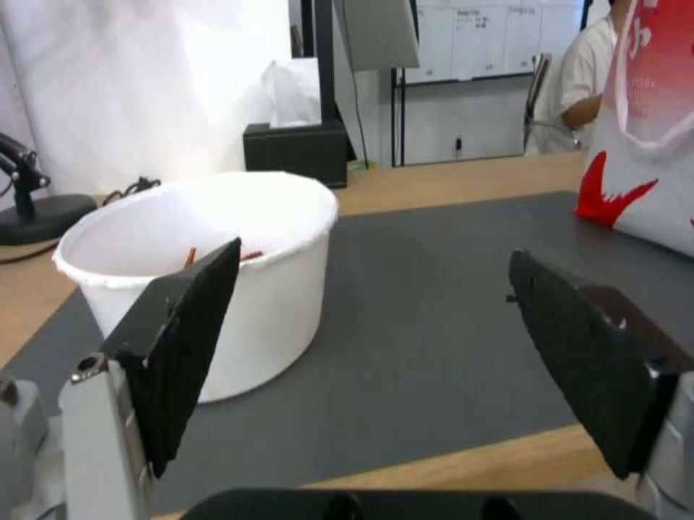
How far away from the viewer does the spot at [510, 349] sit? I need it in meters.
0.305 m.
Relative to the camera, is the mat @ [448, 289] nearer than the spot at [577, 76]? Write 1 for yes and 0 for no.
1
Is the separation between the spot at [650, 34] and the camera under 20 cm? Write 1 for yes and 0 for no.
0
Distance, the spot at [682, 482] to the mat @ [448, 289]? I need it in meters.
0.322 m.
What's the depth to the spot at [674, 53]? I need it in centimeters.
35.9 cm.
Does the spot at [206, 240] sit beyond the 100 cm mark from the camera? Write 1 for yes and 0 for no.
0
